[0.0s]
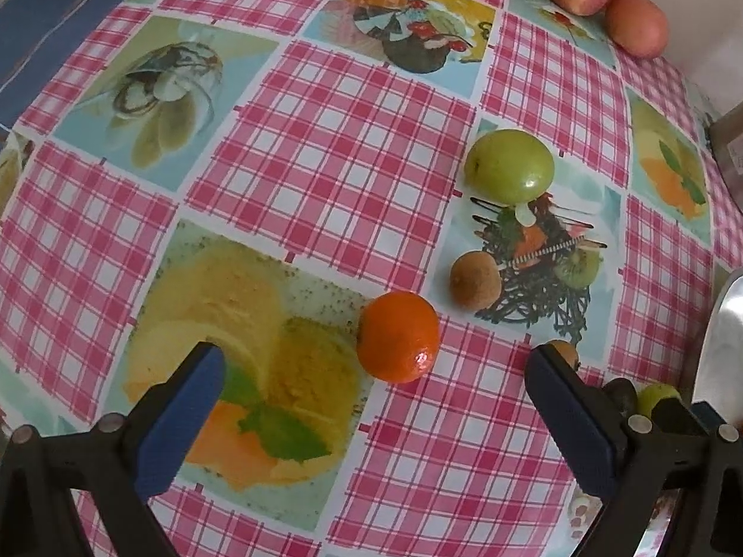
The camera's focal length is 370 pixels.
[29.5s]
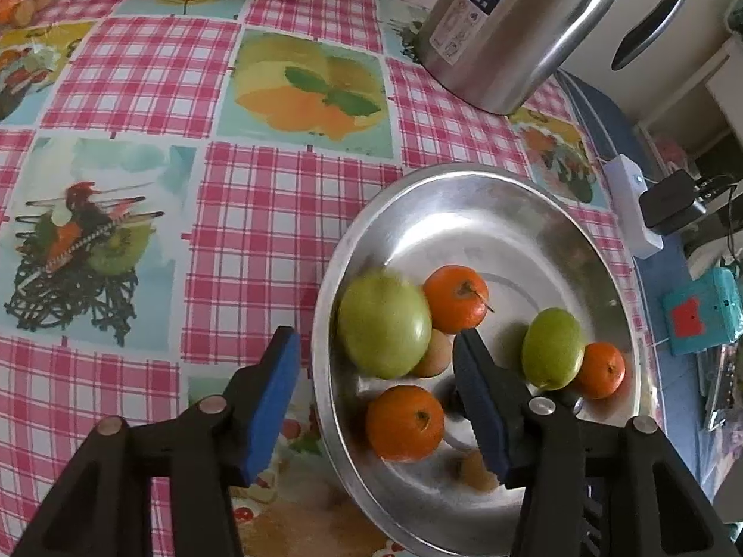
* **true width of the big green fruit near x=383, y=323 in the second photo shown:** 4 centimeters
